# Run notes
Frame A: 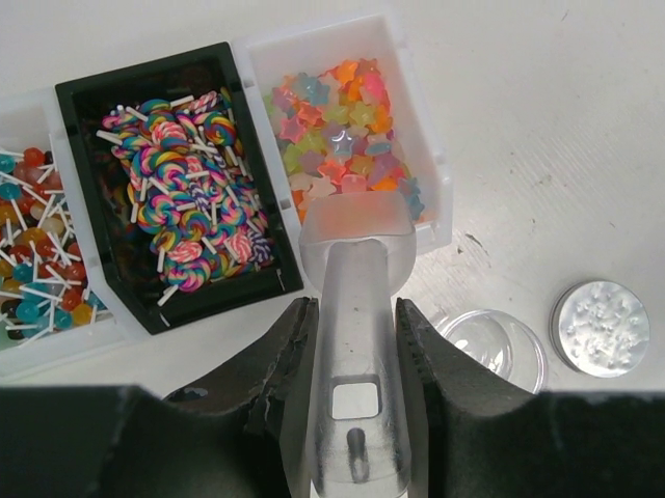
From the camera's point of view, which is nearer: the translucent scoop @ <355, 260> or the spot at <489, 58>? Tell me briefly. Pretty sure it's the translucent scoop @ <355, 260>.
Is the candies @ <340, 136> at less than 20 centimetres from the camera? No.
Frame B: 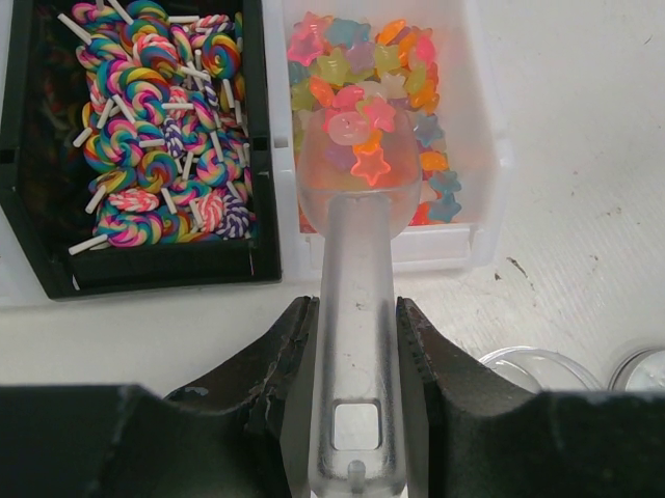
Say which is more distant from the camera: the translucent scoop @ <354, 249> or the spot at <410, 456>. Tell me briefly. I'd go with the translucent scoop @ <354, 249>.
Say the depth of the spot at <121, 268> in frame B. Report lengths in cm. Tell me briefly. About 24.0 centimetres.
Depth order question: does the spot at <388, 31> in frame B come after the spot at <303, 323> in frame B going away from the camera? Yes.
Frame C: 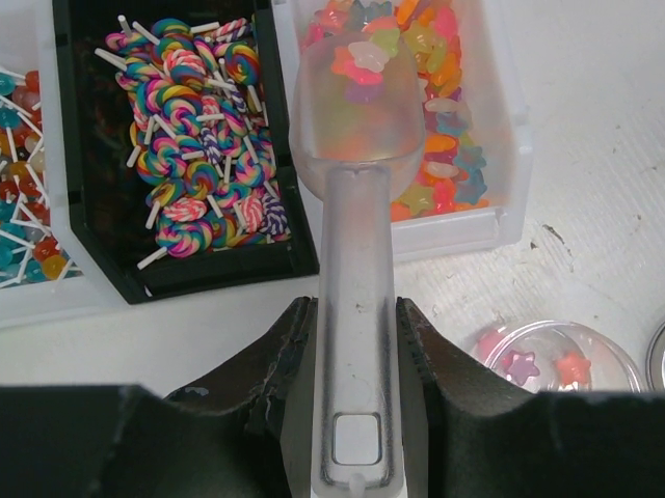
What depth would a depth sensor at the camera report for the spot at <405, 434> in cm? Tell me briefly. Close to 11.3 centimetres.
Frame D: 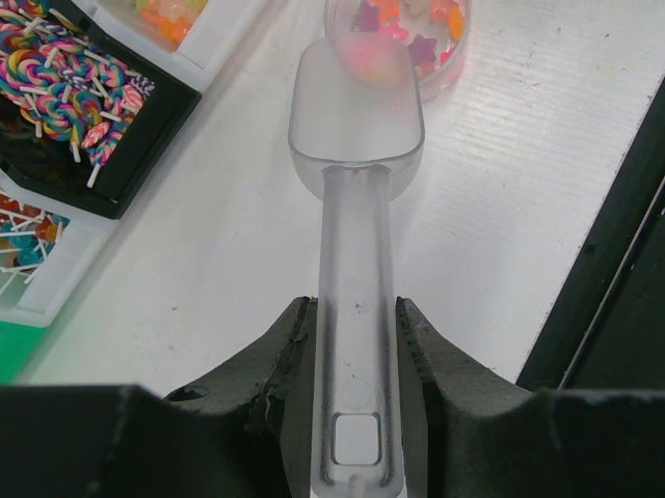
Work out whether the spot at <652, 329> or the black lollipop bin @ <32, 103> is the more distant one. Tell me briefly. That would be the black lollipop bin @ <32, 103>.
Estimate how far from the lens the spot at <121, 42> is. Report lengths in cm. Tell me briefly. That's 28.8 centimetres.
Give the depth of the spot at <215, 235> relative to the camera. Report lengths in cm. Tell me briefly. Depth: 37.0 centimetres.
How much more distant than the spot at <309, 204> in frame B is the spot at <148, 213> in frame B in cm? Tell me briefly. By about 7.7 centimetres.
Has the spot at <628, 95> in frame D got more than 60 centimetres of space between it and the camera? No.
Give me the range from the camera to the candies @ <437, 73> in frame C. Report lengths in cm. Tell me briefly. Roughly 28.3 centimetres from the viewpoint.
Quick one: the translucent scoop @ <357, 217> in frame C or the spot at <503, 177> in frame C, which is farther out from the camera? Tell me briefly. The spot at <503, 177> in frame C.
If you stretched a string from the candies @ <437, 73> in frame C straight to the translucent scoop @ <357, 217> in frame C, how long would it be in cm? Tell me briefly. roughly 17.2 centimetres
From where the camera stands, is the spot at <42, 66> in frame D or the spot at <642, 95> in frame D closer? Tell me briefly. It's the spot at <642, 95> in frame D.
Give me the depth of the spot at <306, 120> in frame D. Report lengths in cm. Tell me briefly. I'd say 19.3 centimetres.
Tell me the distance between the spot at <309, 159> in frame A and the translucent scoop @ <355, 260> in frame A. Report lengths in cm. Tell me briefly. Somewhere around 22.8 centimetres.
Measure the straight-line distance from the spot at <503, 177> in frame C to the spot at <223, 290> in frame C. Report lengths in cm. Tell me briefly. I get 19.2 centimetres.
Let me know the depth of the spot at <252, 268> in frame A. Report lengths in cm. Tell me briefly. Approximately 36.0 centimetres.
